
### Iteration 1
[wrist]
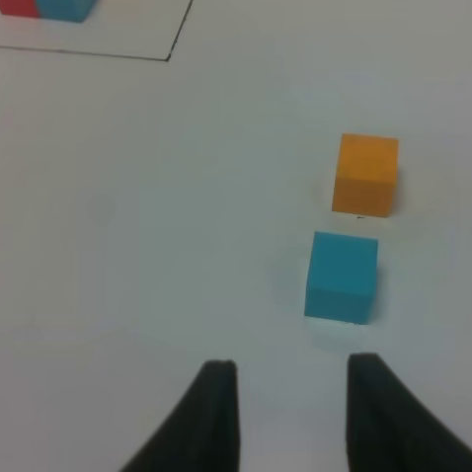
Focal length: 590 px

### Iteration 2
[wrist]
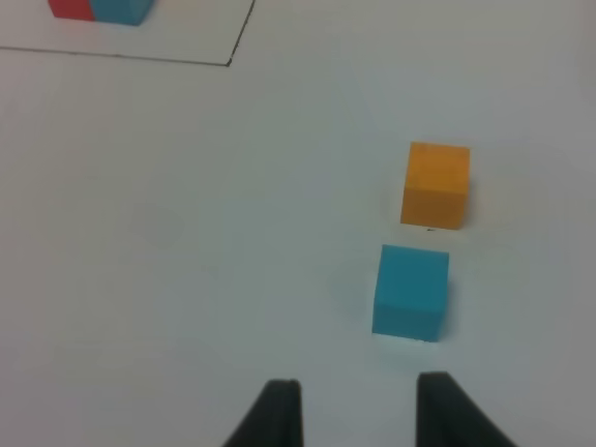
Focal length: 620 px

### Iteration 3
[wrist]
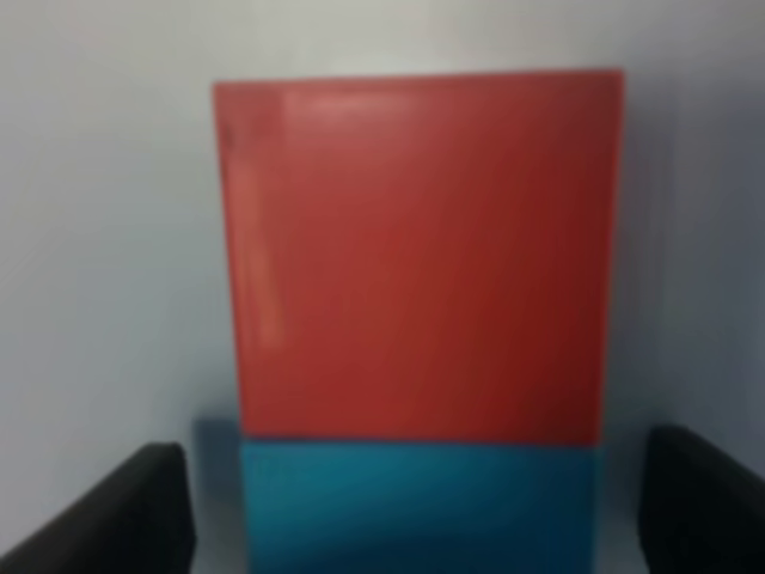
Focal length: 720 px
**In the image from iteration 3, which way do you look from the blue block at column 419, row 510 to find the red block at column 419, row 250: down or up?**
up

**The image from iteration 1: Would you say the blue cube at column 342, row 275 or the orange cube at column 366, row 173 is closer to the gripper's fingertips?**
blue cube

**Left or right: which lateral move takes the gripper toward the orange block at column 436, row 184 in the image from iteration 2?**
right

